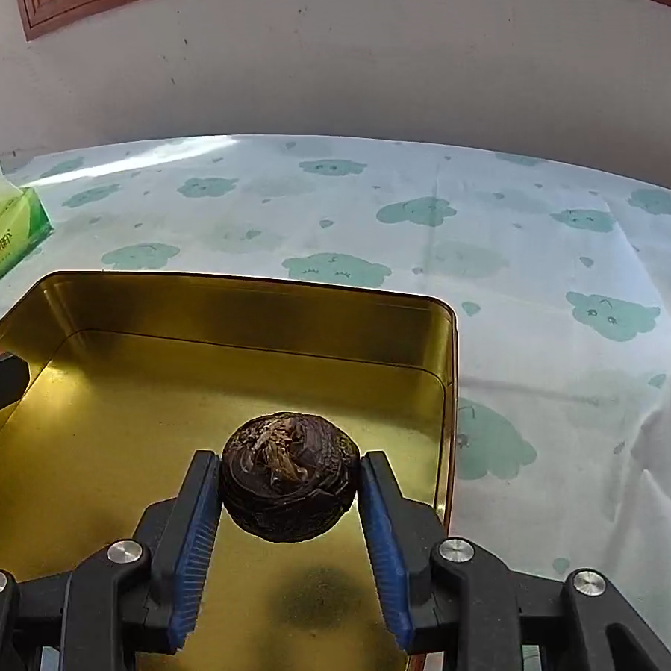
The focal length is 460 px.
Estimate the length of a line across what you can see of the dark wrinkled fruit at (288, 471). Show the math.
Physical span ≈ 3.4 cm
Edge pixels: (282, 543), (294, 413)
Span in pixels = √((294 - 282)² + (543 - 413)²) = 131 px
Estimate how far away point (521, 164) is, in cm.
40.7
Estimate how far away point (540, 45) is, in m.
0.400
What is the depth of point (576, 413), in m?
0.197
